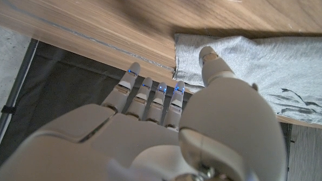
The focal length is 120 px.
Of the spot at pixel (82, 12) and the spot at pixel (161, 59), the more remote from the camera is the spot at pixel (161, 59).
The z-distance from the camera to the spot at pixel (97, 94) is 543 millimeters.
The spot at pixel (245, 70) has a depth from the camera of 227 millimeters.
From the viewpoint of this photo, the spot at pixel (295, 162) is 1481 millimeters away.
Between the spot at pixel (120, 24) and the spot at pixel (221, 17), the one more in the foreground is the spot at pixel (221, 17).
